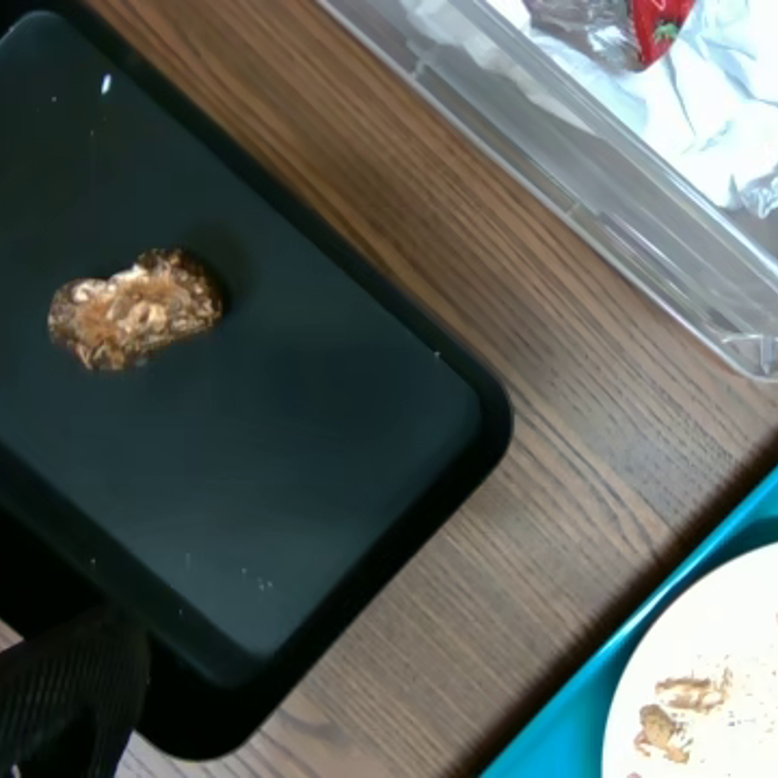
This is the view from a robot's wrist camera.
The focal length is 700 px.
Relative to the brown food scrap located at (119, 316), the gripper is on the right.
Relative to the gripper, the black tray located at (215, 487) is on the left.
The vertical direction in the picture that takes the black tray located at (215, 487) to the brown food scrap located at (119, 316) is up.
